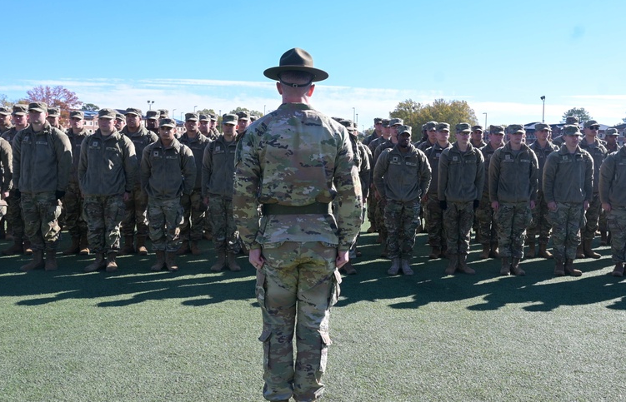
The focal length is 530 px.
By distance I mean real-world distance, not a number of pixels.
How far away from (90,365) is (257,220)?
210cm

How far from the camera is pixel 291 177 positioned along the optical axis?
3277 mm

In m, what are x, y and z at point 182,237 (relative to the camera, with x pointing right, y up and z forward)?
(-2.30, -0.65, 9.32)

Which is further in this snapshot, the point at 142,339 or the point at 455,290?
the point at 455,290

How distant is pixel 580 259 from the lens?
9623mm

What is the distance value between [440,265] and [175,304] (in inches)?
178

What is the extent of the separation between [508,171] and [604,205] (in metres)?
1.57

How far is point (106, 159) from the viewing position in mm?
7821

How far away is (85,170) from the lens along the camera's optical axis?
7.96m

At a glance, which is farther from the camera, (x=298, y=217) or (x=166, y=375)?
(x=166, y=375)

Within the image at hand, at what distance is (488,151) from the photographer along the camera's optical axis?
1011 centimetres

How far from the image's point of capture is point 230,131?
8.33 meters

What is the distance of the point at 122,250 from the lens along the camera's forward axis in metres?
9.22

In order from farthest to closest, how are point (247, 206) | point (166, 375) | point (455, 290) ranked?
point (455, 290), point (166, 375), point (247, 206)

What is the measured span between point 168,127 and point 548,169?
19.4 feet

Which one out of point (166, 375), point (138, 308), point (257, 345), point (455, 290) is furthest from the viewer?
point (455, 290)

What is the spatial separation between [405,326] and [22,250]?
271 inches

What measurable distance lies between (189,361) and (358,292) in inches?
117

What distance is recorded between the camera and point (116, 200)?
7.92 m

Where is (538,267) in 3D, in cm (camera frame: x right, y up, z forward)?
(367, -109, 881)

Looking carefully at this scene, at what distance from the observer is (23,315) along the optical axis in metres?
5.57

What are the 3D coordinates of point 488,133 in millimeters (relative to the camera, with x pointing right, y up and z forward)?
(3310, 1272, 10206)

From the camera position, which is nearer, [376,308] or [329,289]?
[329,289]
